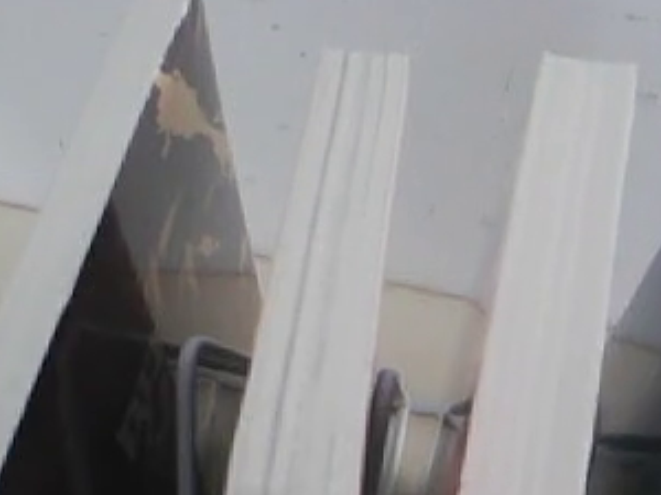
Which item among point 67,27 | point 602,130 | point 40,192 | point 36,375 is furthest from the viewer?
point 40,192

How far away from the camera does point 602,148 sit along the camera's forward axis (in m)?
0.192

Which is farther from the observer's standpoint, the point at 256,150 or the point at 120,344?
the point at 256,150

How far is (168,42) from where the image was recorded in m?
0.212

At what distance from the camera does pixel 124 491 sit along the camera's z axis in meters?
0.210

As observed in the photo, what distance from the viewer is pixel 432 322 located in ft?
1.389

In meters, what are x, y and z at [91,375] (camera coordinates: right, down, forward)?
(-0.042, 0.022, 0.188)

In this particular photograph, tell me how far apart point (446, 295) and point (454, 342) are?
21mm

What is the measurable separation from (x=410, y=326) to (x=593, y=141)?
23.5cm

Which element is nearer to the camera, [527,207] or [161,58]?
[527,207]

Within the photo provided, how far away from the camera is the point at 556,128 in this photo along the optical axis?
0.635 feet

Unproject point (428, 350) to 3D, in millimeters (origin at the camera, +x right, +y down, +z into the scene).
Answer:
(38, 40, 417)

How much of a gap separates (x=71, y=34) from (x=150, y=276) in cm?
17.9

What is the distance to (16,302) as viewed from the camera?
0.176 meters

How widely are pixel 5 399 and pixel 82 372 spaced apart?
0.070 feet

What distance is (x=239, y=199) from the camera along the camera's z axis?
0.906ft

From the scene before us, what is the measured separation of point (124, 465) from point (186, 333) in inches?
1.52

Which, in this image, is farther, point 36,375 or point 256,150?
point 256,150

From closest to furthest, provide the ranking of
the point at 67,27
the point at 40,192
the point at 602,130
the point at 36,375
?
the point at 36,375 < the point at 602,130 < the point at 67,27 < the point at 40,192

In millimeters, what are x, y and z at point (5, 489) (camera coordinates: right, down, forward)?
(-49, 36, 160)

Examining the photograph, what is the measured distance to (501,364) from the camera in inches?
6.42

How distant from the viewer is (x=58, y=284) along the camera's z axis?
17.8cm

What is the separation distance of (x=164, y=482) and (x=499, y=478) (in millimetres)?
102
